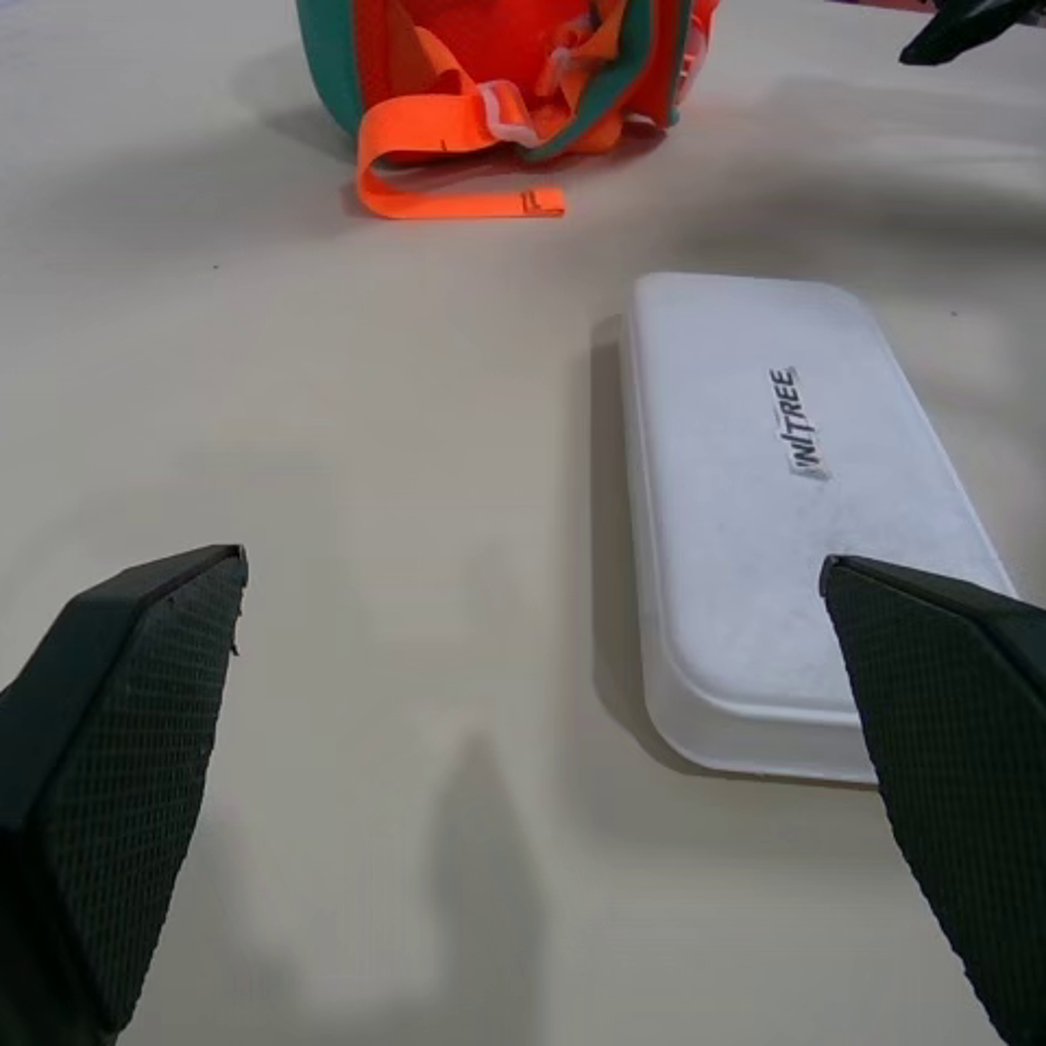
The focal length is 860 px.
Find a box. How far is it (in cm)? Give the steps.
Position in the image: (789, 515)
Endpoints: (633, 539), (977, 512)
Size in pixels = √((977 − 633)² + (539 − 512)²) = 345 px
Physical size ≈ 8.5 cm
Distance from the camera = focal length × physical size / size in pixels = 860 × 8.5 / 345 = 21.2 cm
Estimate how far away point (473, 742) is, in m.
0.191
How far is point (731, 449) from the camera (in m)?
0.222
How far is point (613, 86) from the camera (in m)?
0.378
